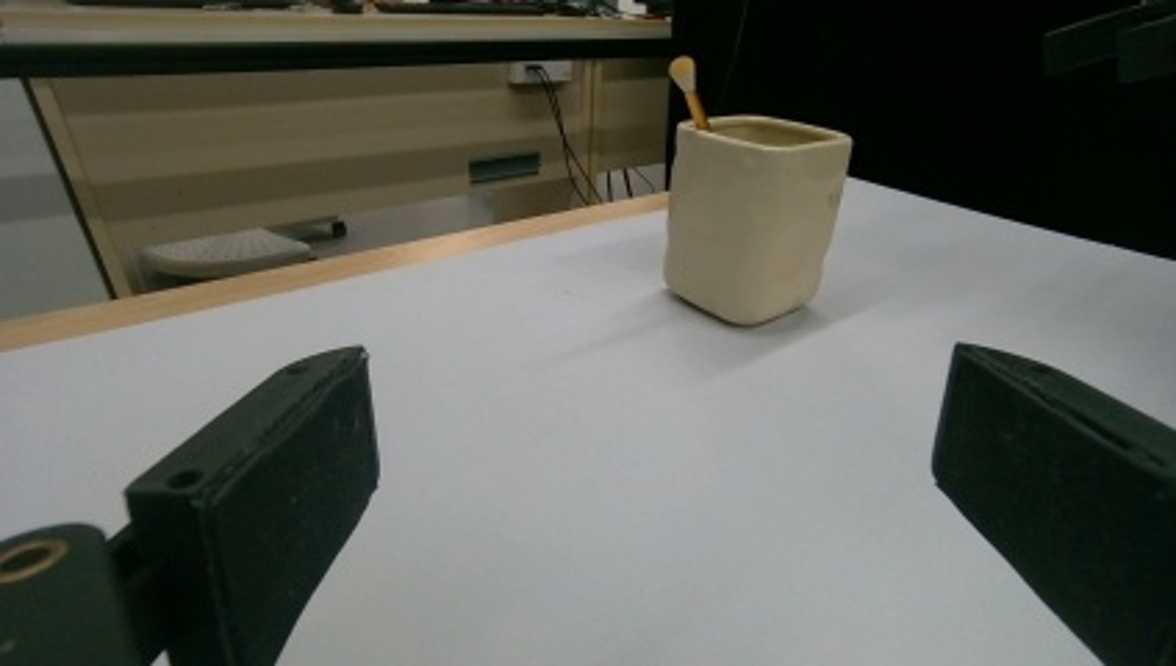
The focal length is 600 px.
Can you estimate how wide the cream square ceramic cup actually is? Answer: About 9.3 cm across.
